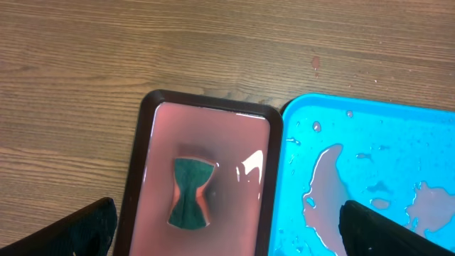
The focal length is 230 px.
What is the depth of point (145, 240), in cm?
31.2
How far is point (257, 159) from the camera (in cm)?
32.9
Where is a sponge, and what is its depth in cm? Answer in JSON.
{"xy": [190, 193], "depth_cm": 29.9}
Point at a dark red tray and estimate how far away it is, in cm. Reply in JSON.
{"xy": [227, 235], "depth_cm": 31.6}
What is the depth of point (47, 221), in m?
0.32
